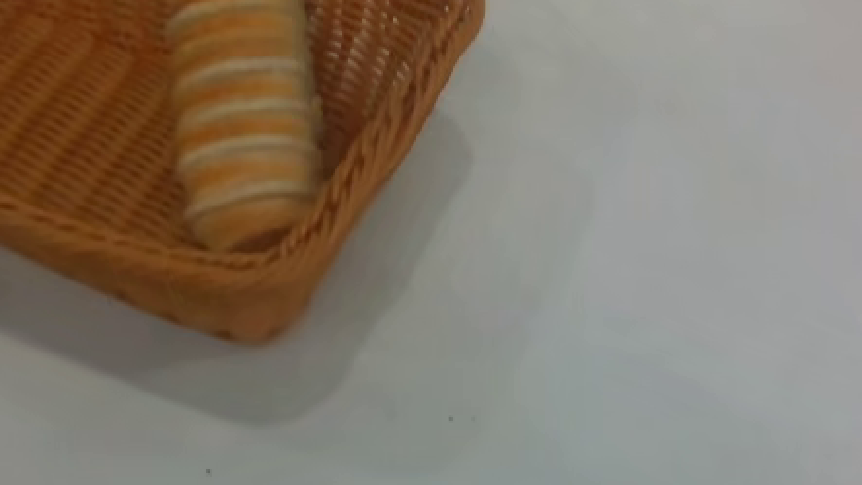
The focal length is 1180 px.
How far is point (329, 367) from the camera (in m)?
0.501
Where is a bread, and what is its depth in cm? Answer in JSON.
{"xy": [244, 88], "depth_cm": 49.1}
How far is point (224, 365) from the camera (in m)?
0.500
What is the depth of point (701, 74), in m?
0.603
